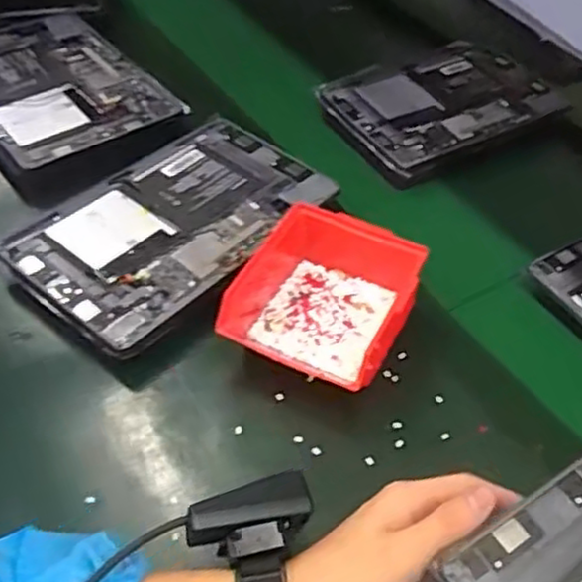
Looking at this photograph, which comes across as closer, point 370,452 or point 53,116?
point 370,452

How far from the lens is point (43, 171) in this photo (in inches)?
27.04

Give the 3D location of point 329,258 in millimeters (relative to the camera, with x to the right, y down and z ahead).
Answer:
(37, -29, 632)

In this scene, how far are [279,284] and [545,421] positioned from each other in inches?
9.75

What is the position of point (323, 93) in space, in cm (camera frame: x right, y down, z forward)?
(4.0, -22.3, 78.8)

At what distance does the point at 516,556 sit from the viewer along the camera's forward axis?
1.208 ft

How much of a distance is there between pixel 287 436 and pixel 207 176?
0.903 ft

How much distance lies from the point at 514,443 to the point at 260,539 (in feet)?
0.69

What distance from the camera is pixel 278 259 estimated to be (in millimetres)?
606

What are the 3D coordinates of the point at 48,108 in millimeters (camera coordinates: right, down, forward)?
(-240, -185, 749)

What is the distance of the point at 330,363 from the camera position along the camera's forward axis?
53.9 centimetres

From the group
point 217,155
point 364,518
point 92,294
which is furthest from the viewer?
point 217,155

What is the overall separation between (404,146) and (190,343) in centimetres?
31.7

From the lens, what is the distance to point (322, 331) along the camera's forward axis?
568 millimetres

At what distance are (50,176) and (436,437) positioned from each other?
434mm

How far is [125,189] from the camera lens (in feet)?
2.17

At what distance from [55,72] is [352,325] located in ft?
1.51

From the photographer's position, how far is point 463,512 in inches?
14.62

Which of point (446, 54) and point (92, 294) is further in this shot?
point (446, 54)

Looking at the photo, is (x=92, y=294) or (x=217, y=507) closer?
(x=217, y=507)

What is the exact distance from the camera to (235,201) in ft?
2.12

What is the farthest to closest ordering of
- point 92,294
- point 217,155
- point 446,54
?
point 446,54, point 217,155, point 92,294

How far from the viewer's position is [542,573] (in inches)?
14.26
